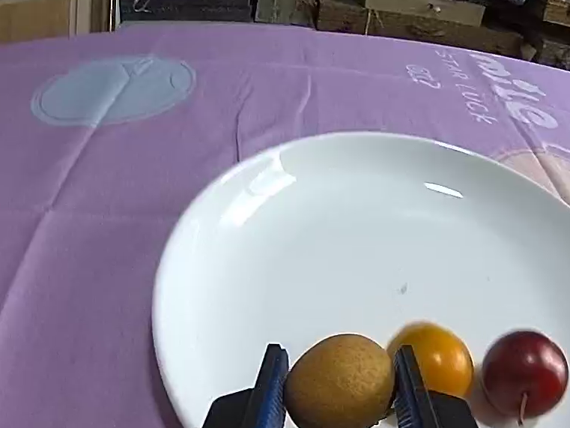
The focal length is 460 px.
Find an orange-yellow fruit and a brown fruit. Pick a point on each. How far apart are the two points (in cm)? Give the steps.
Orange-yellow fruit: pixel (445, 361), depth ≈ 17.3 cm
Brown fruit: pixel (341, 385), depth ≈ 10.4 cm
Gap in the image plane ≈ 4.3 cm
Depth gap = 17.3 − 10.4 = 6.9 cm
Straight-line distance = √(gap in the image plane² + depth gap²) = √(4.3² + 6.9²) = 8.1 cm
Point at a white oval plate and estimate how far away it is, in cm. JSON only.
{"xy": [332, 233], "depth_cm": 26.3}
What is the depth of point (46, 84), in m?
0.38
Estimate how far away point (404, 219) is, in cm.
28.2
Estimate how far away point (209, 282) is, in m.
0.21
